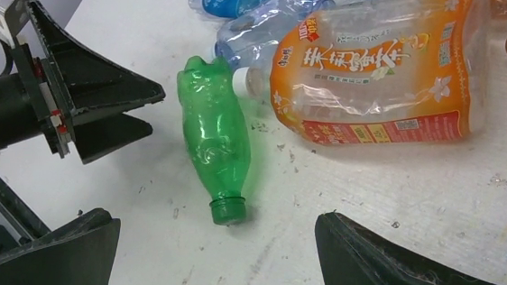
The estimate for the length of the green bottle @ column 216, row 139 is 164 mm.
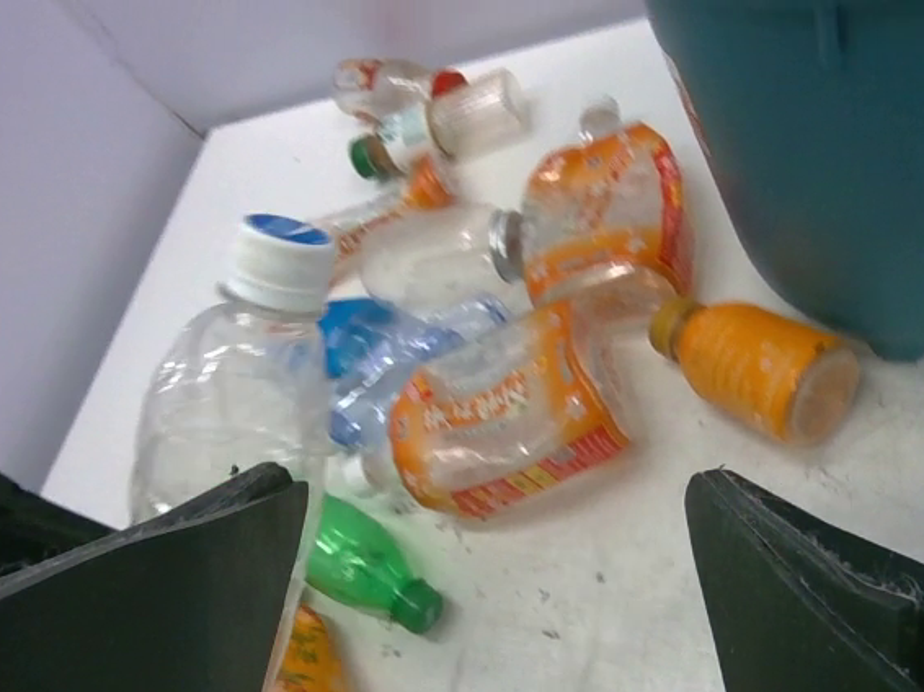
The estimate for the length of the small orange juice bottle @ column 768, row 368 is 123 mm.
